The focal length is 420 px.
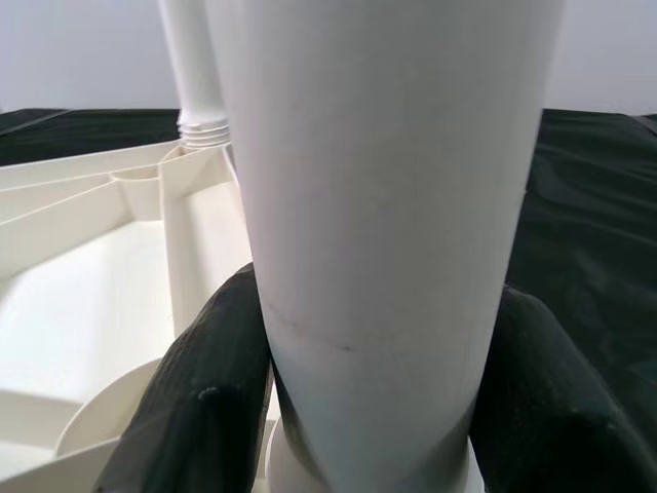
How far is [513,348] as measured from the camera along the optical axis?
0.062m

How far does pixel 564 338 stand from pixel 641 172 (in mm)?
402

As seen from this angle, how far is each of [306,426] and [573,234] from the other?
27.9 centimetres

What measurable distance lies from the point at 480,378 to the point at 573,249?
0.243 meters

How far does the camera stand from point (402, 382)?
0.182ft

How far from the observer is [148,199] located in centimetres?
33.6

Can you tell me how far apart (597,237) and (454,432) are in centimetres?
27.0

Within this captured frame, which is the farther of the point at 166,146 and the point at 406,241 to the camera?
the point at 166,146

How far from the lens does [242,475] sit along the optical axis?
0.062m

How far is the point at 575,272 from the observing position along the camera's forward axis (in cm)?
24.3

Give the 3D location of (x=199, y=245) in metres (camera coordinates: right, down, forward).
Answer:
(-0.086, 0.003, 0.279)

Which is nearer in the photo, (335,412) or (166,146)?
(335,412)

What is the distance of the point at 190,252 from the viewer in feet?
0.896

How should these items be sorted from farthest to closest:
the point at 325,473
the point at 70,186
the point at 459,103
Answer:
the point at 70,186 → the point at 325,473 → the point at 459,103

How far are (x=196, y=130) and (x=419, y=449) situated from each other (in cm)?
36.0

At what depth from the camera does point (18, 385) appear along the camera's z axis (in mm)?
188

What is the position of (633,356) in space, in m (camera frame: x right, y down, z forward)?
(0.137, 0.051, 0.185)

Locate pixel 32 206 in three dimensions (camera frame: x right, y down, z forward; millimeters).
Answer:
(-225, -26, 316)

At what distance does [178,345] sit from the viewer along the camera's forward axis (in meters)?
0.065

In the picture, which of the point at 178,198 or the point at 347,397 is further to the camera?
the point at 178,198

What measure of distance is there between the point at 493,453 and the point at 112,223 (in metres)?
0.327

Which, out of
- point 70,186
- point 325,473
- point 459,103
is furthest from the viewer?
point 70,186

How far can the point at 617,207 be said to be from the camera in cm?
31.4
